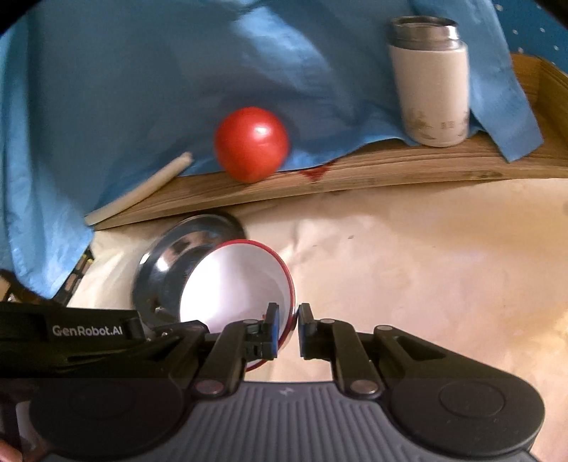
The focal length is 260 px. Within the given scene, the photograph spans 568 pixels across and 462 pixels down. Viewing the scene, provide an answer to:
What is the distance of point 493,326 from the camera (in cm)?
13.9

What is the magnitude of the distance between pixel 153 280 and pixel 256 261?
0.20 meters

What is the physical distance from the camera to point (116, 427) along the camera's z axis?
0.111 feet

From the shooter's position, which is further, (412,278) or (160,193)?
(160,193)

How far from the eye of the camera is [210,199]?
0.808 ft

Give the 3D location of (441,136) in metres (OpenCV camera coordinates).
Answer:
(0.111, -0.076, 0.154)

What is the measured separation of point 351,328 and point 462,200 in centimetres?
15.0

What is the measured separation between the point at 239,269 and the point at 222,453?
0.13 meters

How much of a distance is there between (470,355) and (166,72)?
355 millimetres

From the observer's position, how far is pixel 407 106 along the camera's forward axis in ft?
0.55

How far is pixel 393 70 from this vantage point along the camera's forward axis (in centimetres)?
16.7

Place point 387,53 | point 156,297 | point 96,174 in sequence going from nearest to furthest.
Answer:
1. point 387,53
2. point 156,297
3. point 96,174

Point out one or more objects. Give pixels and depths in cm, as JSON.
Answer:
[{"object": "white stick", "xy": [142, 188], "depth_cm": 29.9}, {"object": "wooden board", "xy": [355, 171], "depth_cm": 19.1}, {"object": "steel plate", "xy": [170, 263], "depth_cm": 30.1}, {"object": "red tomato", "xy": [251, 144], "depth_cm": 19.1}, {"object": "white thermos cup", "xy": [430, 82], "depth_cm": 12.9}]

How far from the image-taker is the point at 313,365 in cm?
18.1

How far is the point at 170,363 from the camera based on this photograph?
63mm

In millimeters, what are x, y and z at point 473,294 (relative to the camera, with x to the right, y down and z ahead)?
(141, 39, 161)

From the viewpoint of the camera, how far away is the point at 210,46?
0.15 metres

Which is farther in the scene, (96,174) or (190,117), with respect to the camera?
(96,174)
